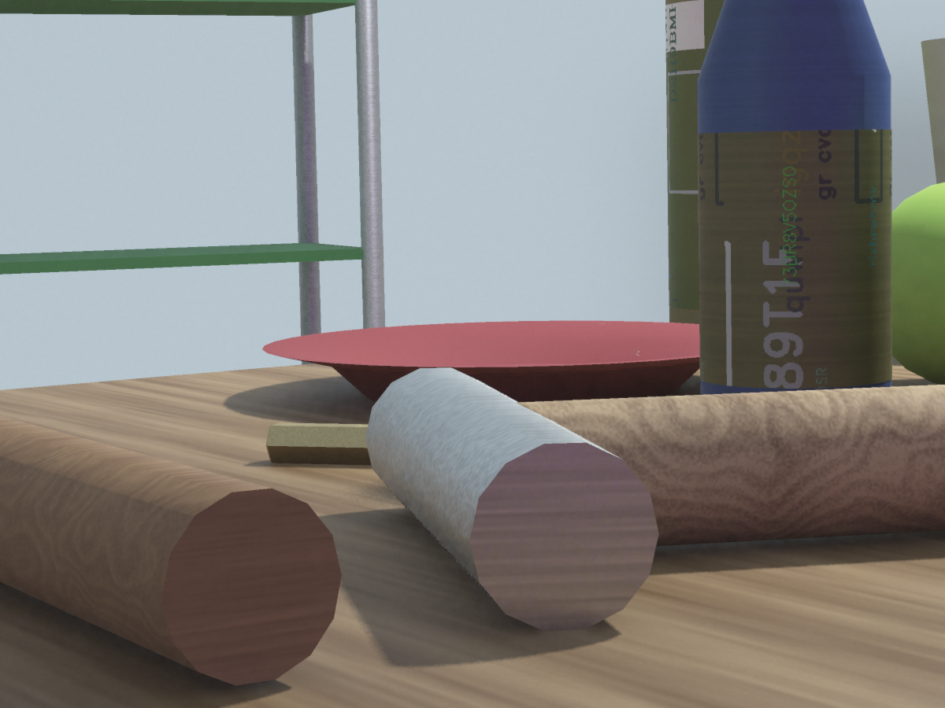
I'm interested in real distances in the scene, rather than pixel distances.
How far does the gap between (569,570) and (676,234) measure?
407mm

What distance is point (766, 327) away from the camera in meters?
0.455

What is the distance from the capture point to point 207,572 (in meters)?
0.260

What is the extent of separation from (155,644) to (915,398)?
146 mm

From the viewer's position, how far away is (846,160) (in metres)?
0.451

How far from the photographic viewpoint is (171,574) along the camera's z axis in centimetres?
25.8

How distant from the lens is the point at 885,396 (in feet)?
1.162

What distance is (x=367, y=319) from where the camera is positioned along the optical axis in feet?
5.794

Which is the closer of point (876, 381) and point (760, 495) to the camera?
point (760, 495)

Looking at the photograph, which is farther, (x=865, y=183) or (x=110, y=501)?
(x=865, y=183)

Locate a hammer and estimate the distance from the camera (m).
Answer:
(694, 460), 0.341 m

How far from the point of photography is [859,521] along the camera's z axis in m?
0.351

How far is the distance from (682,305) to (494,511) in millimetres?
407

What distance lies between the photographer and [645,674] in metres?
0.269

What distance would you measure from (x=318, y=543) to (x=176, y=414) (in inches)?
11.56

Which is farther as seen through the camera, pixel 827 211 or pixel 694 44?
pixel 694 44

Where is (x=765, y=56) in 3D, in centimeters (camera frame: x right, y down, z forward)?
(6.2, -6.4, 45.1)

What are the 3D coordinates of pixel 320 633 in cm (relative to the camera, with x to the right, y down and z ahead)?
(-1.9, 3.6, 26.9)
